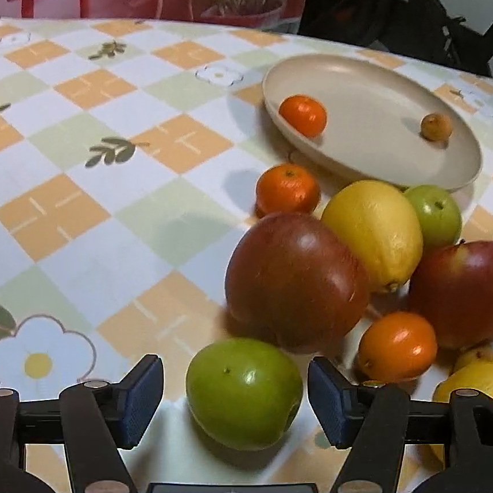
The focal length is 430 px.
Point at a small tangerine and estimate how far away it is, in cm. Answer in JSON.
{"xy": [302, 115], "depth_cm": 30.1}
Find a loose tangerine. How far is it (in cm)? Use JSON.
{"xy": [288, 189], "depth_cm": 24.6}
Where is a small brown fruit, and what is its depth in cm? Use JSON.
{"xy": [435, 127], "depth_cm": 34.0}
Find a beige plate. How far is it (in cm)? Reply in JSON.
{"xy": [380, 146], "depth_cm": 33.3}
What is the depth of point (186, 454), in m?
0.176
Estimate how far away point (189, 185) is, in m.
0.278
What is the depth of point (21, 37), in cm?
39.9
